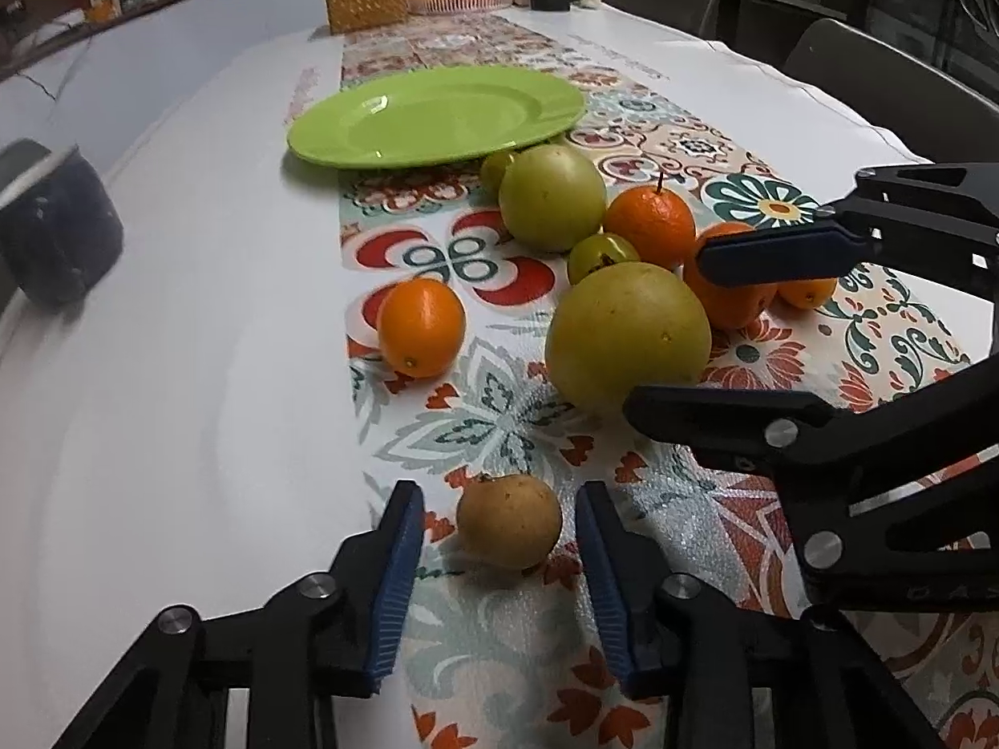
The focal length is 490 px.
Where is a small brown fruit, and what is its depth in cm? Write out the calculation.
Location: (506, 517)
Edges: (456, 522), (561, 522)
Apparent span = 561 − 456 = 105 px
Real span ≈ 2.6 cm
Distance = focal length × real span ÷ apparent span = 490 × 2.6 ÷ 105 = 12.1 cm
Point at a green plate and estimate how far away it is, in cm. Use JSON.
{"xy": [413, 119], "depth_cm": 33.5}
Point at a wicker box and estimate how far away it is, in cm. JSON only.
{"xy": [373, 3], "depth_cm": 72.2}
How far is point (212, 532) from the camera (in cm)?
13.3
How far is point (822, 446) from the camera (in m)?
0.078
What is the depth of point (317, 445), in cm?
15.5
